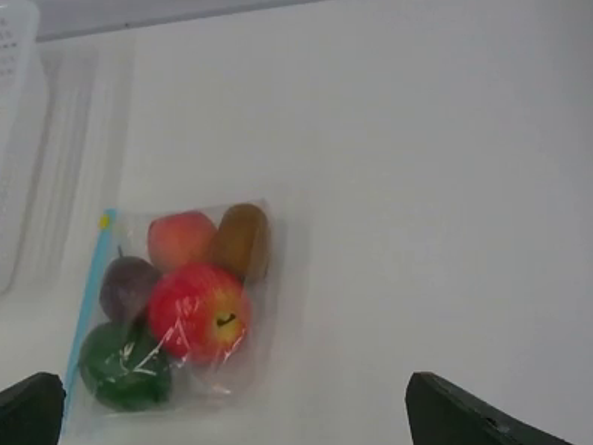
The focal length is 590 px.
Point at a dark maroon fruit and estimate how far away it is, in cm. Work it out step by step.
Pixel: (129, 282)
Edges: (113, 319), (139, 258)
Span in the image = sqrt((139 - 113)^2 + (319 - 258)^2) = 66 px
Real span: about 5.7 cm
Distance = focal length * real span / span in the image = 590 * 5.7 / 66 = 51.0 cm
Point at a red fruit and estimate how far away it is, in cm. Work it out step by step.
Pixel: (198, 309)
Edges: (164, 277), (235, 348)
Span in the image = sqrt((235 - 164)^2 + (348 - 277)^2) = 100 px
Real span: about 8.0 cm
Distance = focal length * real span / span in the image = 590 * 8.0 / 100 = 47.2 cm
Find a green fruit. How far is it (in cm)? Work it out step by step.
Pixel: (122, 364)
Edges: (78, 367), (168, 367)
Span in the image = 168 - 78 = 90 px
Real span: about 7.2 cm
Distance = focal length * real span / span in the image = 590 * 7.2 / 90 = 47.2 cm
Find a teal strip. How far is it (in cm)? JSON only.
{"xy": [99, 261], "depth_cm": 56.6}
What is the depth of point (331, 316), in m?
0.50
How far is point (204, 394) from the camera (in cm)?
49.0
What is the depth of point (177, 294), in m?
0.45
